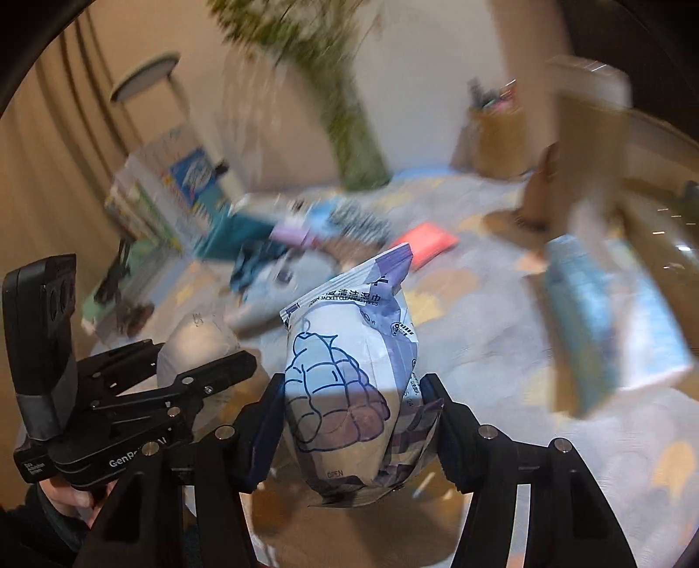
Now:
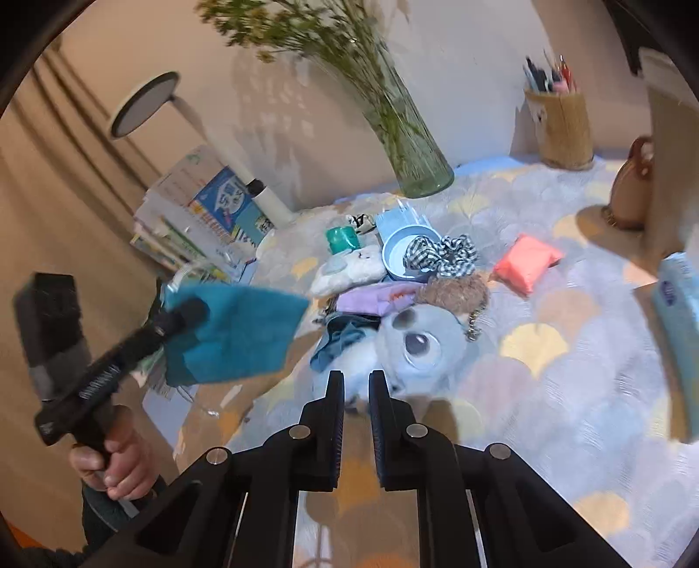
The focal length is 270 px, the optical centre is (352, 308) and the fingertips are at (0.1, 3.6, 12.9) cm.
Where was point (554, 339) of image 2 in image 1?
[431, 305]
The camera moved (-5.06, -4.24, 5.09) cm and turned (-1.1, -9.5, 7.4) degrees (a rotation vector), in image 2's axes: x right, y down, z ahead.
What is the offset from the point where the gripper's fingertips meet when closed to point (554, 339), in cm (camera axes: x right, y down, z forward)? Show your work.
In image 1: (431, 305)
Lens distortion: too large to triangulate
Estimated depth ≈ 16.4 cm
Right of the camera ≈ 15.6 cm
Down from the camera ≈ 2.4 cm
From the fingertips = (right, down, depth) − fingertips = (15.6, 2.4, 16.4) − (0.1, 3.6, 12.9) = (15.5, -1.2, 3.5) cm
If I closed now, would that point be between the fingertips? no
